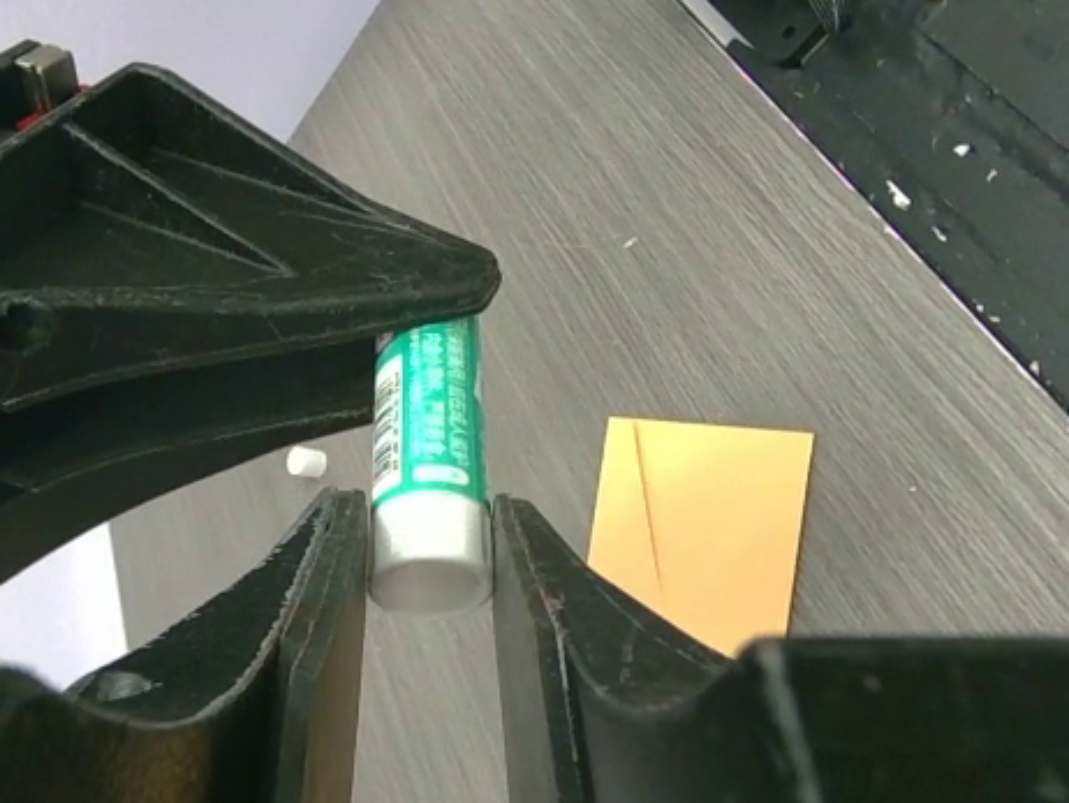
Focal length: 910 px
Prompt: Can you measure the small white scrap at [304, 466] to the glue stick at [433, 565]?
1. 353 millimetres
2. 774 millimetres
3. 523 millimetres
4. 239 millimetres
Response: 3

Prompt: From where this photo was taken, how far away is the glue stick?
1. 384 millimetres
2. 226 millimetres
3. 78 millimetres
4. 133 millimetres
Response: 4

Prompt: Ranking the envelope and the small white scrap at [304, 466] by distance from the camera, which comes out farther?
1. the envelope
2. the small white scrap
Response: 2

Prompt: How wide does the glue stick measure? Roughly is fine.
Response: 18 millimetres

